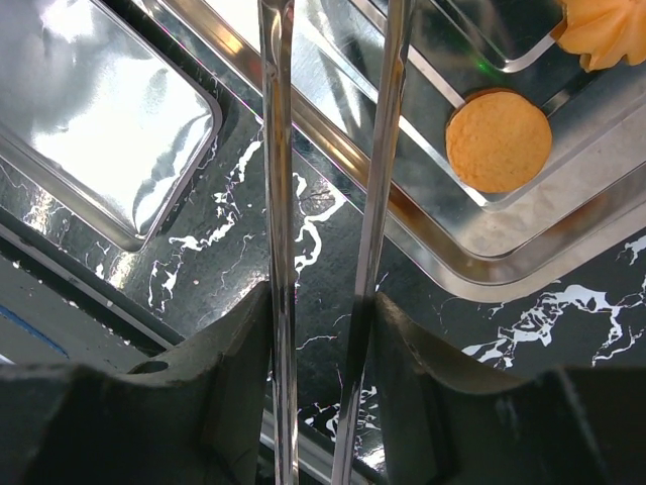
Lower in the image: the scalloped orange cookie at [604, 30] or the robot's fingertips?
The robot's fingertips.
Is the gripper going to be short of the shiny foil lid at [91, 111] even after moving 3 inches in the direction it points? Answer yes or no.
Yes.
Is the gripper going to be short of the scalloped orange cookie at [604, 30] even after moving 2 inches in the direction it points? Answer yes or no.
Yes.
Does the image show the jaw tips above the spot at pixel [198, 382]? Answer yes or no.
Yes.
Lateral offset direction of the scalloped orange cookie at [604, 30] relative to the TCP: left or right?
Right.
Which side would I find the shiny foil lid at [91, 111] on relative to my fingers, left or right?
Left.
